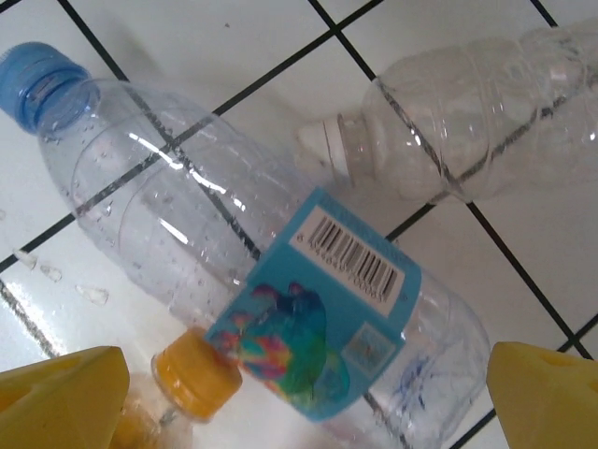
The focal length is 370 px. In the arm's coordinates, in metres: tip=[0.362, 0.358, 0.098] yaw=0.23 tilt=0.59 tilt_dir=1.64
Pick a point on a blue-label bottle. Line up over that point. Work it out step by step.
Blue-label bottle: pixel (266, 281)
Going straight down, the gripper lands at: (301, 352)
Offset right in the image ~ -0.010 m
Offset up in the image ~ 0.021 m
Image right, in the arm's axes = (cos(yaw), sin(yaw)) = (cos(0.23), sin(0.23)) = (0.974, 0.228)
Image up, in the arm's axes = (-sin(yaw), cos(yaw)) = (-0.228, 0.974)
Move = offset right * image right + offset up * image up = -0.010 * (0.974, 0.228) + 0.021 * (-0.228, 0.974) = (-0.015, 0.018) m
New position = tip + move = (0.362, 0.358) + (-0.015, 0.018) = (0.347, 0.376) m
Length of the move = sqrt((-0.015)**2 + 0.018**2) = 0.023 m
Already lined up (within 0.02 m)? 0.023 >= 0.02, so no
